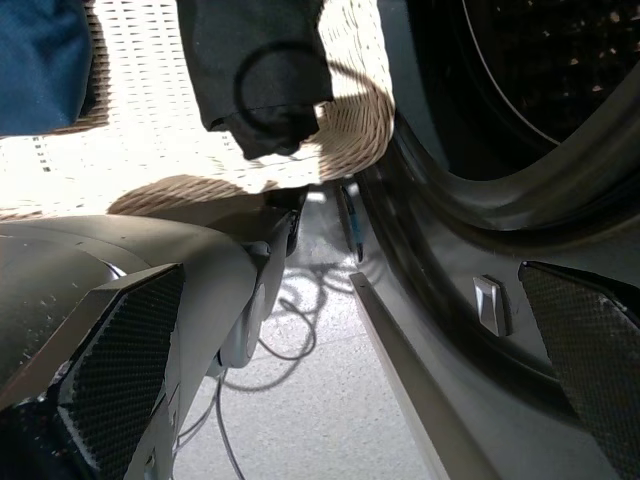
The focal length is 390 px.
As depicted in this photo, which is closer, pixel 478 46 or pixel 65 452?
pixel 65 452

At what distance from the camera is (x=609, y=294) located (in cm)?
6.8

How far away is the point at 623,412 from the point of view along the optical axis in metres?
0.068

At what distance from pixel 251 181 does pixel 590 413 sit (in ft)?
0.681

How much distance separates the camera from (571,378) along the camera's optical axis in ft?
0.265

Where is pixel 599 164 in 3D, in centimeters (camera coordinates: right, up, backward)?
(5.9, 1.6, -8.1)

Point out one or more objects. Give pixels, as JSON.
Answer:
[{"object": "perforated drum", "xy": [540, 60]}]

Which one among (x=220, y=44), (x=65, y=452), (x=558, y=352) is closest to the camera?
(x=65, y=452)

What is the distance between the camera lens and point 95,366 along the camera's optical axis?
71 mm

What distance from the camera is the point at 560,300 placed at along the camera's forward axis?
81 millimetres

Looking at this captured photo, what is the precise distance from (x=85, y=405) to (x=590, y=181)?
4.32 inches

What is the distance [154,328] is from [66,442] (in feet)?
0.106

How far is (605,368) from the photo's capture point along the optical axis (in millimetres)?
70

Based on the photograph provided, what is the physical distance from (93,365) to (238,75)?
20.8cm

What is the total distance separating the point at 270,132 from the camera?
0.250 meters

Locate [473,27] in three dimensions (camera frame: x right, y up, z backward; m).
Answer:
(0.096, 0.131, -0.241)

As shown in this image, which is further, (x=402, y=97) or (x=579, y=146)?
(x=402, y=97)

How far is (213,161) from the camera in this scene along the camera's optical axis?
259mm
